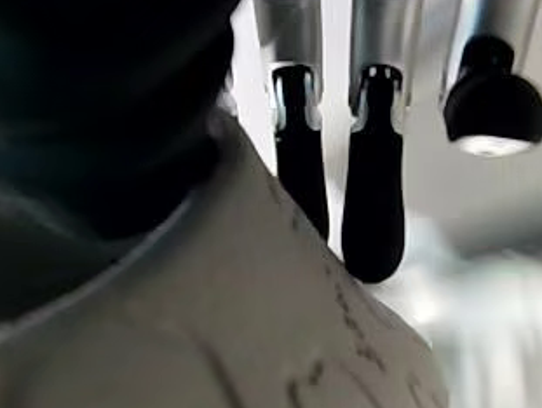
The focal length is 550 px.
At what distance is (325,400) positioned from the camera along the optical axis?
77 mm

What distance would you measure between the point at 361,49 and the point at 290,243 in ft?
0.300

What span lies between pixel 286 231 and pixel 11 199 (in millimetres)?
37

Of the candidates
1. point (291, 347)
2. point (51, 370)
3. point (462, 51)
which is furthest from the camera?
point (462, 51)

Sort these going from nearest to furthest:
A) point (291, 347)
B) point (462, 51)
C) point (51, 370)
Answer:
point (51, 370), point (291, 347), point (462, 51)

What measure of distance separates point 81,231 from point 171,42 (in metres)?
0.028

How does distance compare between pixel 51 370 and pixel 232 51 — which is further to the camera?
pixel 232 51

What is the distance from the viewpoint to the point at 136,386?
54 millimetres

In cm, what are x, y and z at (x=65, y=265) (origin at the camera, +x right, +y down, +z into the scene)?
(-2.8, 0.8, 7.4)

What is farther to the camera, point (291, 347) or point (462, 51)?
point (462, 51)

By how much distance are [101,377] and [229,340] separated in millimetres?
18

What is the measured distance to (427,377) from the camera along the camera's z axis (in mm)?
108

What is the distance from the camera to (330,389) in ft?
0.257

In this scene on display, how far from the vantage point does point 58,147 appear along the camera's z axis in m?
0.061

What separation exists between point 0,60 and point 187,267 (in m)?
0.029

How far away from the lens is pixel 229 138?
0.253ft

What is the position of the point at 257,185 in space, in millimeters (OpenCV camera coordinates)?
(-2, -3, 77)

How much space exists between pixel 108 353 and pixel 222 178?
0.092 ft

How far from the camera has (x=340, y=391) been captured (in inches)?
3.15

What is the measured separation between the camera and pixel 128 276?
0.060 meters

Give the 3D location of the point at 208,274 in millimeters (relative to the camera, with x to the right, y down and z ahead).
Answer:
(-7, 8, 65)

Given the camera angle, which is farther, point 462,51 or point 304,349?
point 462,51

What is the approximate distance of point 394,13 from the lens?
0.462 feet
